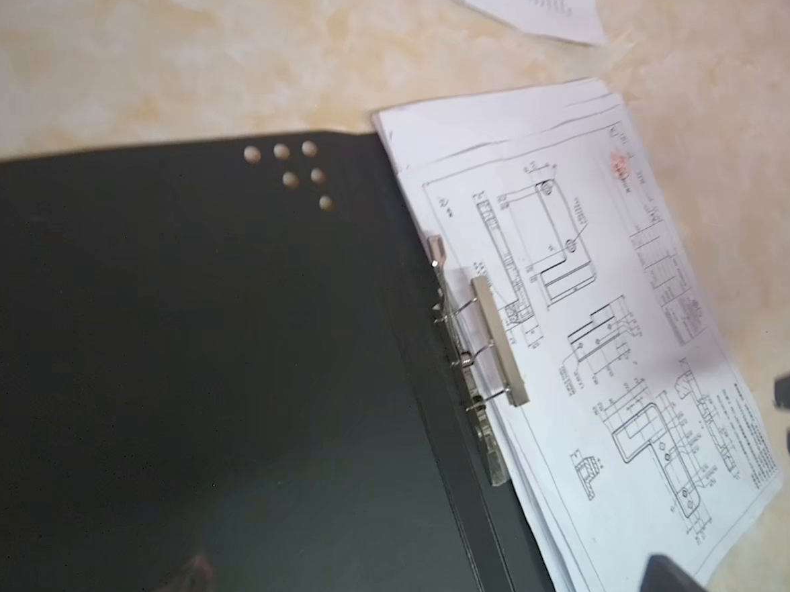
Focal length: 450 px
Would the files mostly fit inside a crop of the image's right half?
Yes
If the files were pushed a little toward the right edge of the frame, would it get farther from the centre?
Yes
